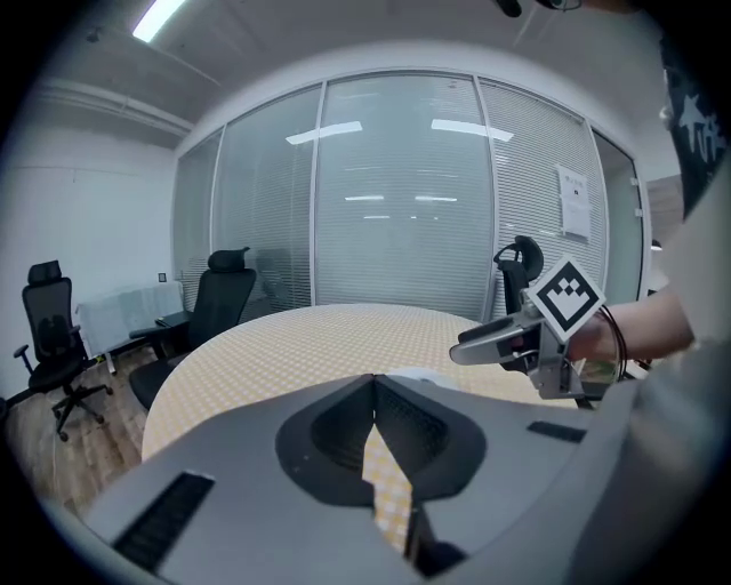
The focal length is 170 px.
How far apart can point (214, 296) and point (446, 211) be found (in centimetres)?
146.1

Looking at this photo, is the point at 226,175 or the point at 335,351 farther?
the point at 226,175

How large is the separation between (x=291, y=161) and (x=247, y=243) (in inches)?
27.29

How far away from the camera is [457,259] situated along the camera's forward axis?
0.900 m

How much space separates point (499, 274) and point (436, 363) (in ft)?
2.621

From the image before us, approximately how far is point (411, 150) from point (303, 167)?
698 mm

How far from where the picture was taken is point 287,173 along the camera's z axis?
3.246ft

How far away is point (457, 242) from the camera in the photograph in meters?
0.883

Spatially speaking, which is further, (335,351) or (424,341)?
(424,341)

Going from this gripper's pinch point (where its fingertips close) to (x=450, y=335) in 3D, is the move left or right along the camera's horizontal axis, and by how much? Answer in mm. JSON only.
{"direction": "right", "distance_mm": 268}

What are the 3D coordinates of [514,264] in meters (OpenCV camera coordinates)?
(0.498, -0.090, 0.477)

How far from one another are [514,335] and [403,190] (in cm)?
96.1

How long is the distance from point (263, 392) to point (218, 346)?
0.902 feet

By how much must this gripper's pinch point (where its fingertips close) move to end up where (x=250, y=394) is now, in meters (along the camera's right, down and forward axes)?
(-0.227, 0.142, 0.148)

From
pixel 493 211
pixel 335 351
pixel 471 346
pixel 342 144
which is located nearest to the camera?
pixel 471 346

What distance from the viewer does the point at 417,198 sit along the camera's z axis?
2.885 feet

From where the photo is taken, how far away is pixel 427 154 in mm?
816

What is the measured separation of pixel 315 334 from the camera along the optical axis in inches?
21.18

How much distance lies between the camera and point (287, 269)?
1120 mm

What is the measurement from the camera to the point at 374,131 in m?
0.839

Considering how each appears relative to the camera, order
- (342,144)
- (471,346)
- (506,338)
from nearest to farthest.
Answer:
(506,338) → (471,346) → (342,144)

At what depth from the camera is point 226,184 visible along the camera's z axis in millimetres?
1097

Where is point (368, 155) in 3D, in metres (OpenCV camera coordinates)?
(0.005, -0.811, 0.879)

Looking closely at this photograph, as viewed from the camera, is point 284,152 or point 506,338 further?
point 284,152

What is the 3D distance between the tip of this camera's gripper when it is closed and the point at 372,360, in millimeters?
313

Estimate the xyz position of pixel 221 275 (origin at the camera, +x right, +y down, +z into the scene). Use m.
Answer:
(-0.934, -0.096, 0.903)

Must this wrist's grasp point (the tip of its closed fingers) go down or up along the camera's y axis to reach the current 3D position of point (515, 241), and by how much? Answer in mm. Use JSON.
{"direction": "up", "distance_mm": 261}
